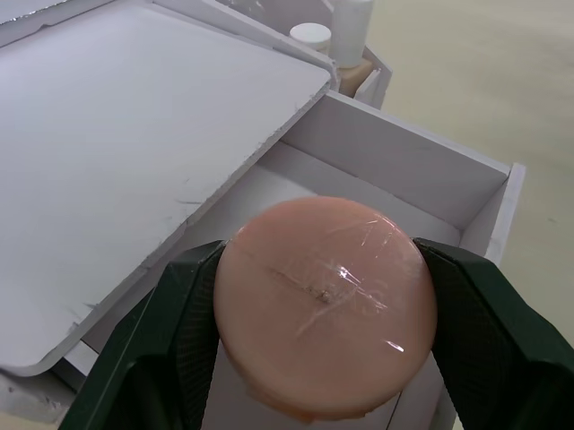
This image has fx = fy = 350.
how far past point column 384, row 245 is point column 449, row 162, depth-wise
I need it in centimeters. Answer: That's about 6.4cm.
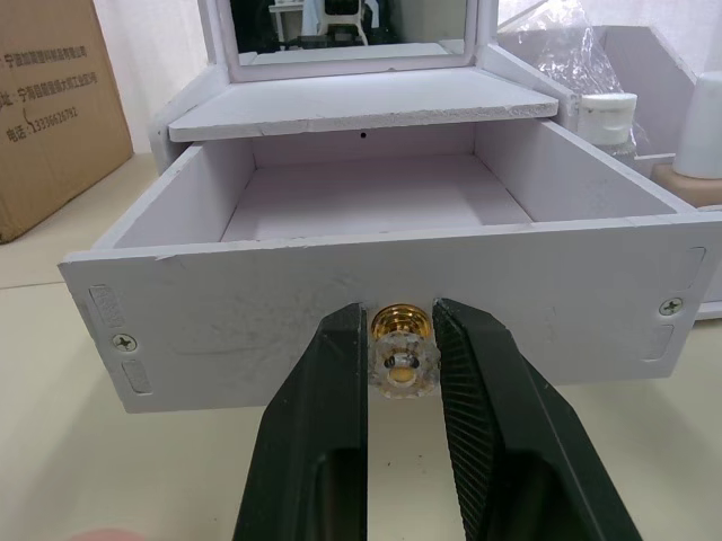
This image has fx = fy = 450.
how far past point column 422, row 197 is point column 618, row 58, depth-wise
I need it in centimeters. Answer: That's about 9.1cm.
